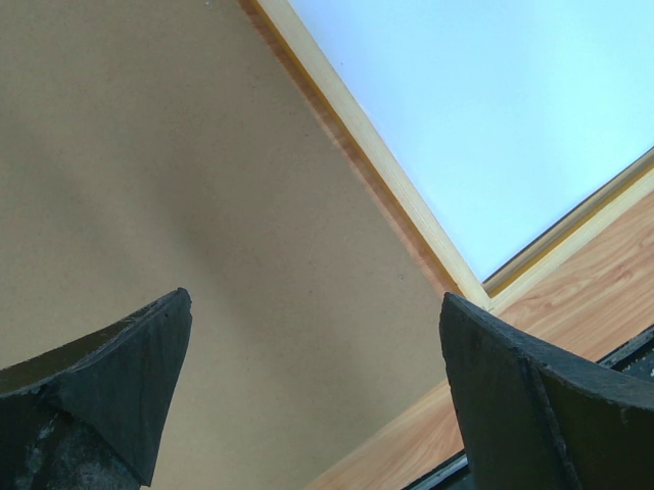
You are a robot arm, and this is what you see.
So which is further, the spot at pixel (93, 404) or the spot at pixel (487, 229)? spot at pixel (487, 229)
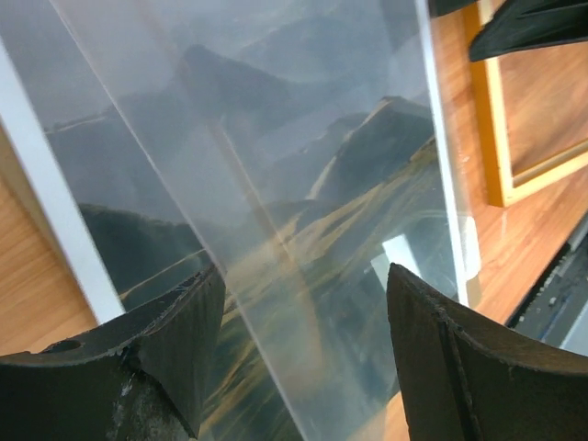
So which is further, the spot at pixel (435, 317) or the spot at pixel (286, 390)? spot at pixel (286, 390)
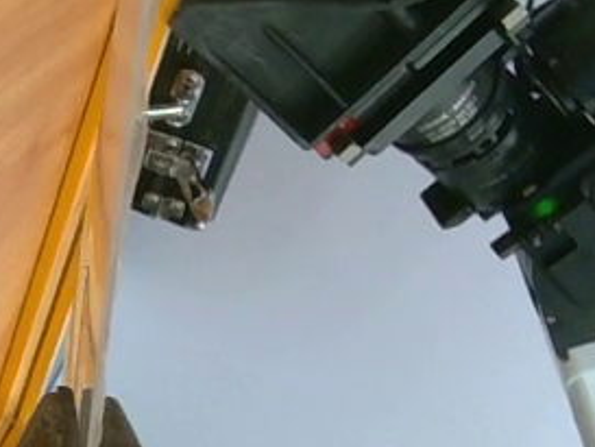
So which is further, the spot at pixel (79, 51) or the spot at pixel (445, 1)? spot at pixel (445, 1)
